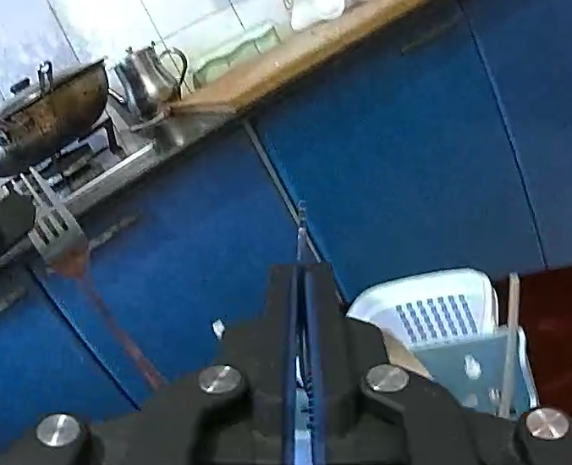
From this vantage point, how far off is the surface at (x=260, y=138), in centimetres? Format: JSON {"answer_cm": 75.8}
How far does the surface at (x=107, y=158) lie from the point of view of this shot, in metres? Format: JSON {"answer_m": 0.885}
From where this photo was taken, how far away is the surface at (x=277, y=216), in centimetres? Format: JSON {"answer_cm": 79.6}
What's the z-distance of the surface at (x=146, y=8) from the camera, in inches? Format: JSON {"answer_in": 43.7}
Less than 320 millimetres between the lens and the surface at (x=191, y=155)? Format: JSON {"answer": false}
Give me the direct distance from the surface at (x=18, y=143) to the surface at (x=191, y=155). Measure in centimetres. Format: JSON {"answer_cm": 29.7}
